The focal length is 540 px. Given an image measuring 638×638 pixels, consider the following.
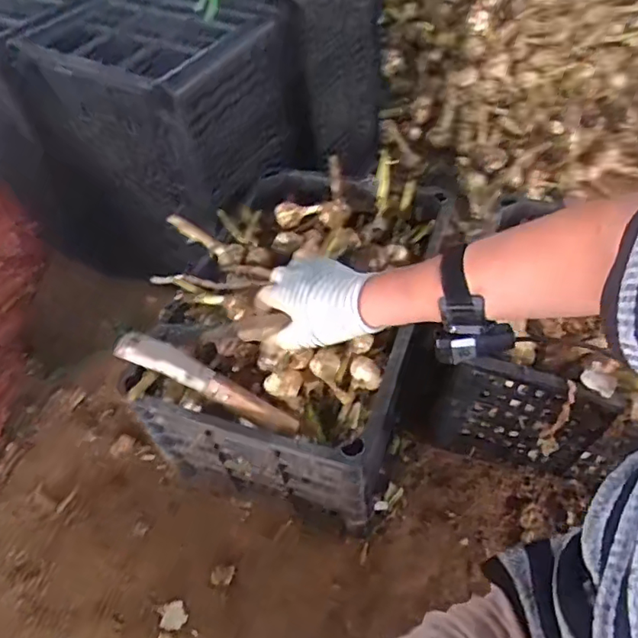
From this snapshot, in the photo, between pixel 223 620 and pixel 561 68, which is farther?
pixel 561 68

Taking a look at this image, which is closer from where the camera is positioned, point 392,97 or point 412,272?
point 412,272

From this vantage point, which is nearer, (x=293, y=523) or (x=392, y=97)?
(x=293, y=523)

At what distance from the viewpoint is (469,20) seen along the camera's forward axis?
1.17 metres

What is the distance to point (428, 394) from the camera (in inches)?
35.37

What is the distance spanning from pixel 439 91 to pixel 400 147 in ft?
0.63

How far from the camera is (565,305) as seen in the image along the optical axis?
1.399 ft

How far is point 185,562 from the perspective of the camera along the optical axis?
2.293 ft

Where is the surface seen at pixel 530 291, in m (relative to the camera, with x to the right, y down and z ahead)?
(0.167, -0.022, 0.427)

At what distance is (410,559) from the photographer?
2.216ft

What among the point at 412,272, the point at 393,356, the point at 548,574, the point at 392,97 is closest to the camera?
the point at 548,574

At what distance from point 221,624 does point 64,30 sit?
2.828 feet

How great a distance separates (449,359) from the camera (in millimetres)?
504

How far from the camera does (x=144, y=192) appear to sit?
0.84 metres

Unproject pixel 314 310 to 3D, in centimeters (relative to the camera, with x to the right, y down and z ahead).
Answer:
(-0.5, -0.7, 50.2)

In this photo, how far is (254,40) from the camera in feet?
2.44

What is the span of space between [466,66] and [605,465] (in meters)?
0.92

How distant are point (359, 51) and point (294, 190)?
0.41 meters

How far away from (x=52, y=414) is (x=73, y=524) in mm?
191

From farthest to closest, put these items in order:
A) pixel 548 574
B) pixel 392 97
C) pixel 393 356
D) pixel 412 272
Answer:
pixel 392 97 > pixel 393 356 > pixel 412 272 > pixel 548 574

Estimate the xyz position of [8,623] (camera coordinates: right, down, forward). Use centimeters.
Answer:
(-38.0, 37.2, 65.9)

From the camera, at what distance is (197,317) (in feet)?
2.20

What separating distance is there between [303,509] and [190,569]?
0.16 meters
